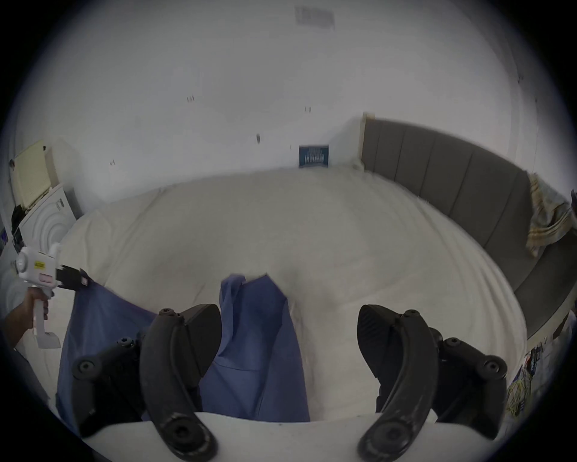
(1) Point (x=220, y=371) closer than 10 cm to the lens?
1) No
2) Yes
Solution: 1) No
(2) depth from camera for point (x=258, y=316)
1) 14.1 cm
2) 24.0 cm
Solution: 2) 24.0 cm
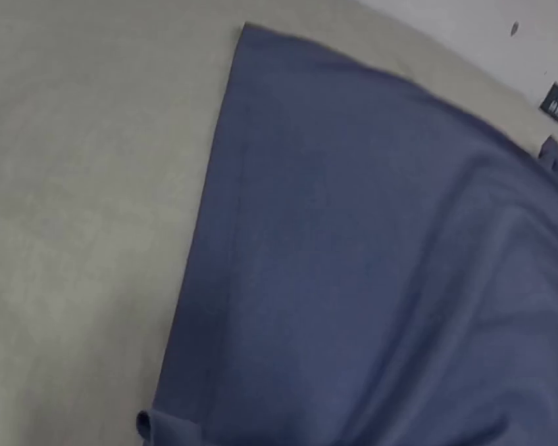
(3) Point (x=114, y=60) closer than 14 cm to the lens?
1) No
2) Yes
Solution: 1) No
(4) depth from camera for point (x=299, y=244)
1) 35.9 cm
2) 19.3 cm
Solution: 2) 19.3 cm
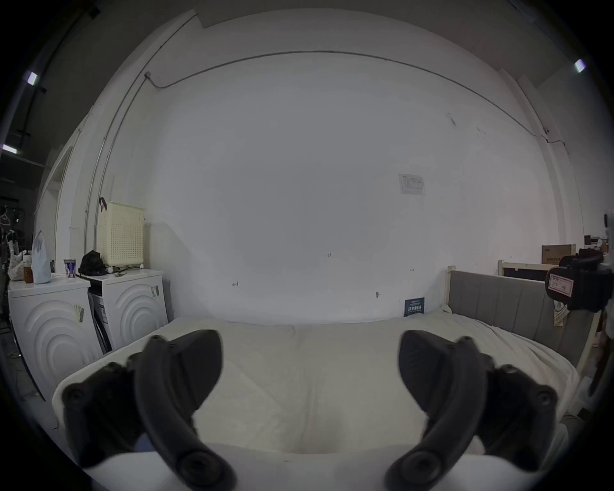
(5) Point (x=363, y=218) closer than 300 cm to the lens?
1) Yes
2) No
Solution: 1) Yes
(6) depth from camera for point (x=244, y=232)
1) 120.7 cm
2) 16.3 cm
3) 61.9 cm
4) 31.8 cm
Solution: 1) 120.7 cm
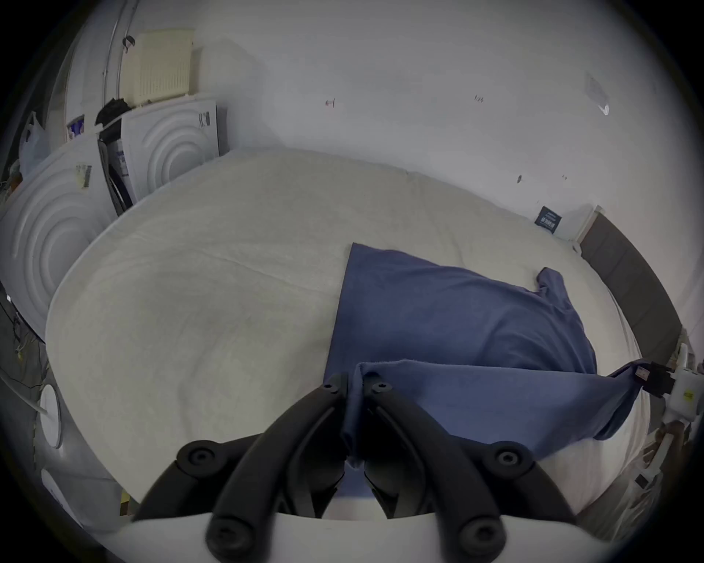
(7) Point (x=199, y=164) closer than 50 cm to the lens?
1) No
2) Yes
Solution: 1) No
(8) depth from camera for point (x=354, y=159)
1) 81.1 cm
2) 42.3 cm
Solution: 1) 81.1 cm
